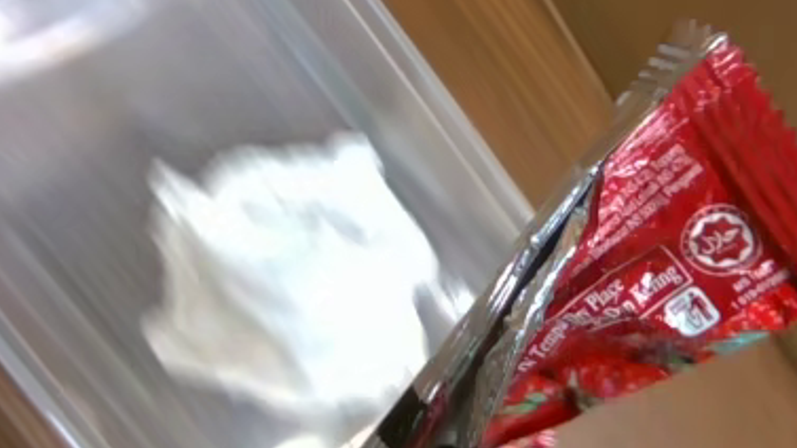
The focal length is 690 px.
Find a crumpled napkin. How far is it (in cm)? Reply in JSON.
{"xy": [290, 288], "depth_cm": 35.8}
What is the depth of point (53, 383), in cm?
32.2
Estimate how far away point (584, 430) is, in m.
0.396
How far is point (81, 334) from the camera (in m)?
0.327
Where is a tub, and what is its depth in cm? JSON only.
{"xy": [28, 110], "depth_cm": 33.5}
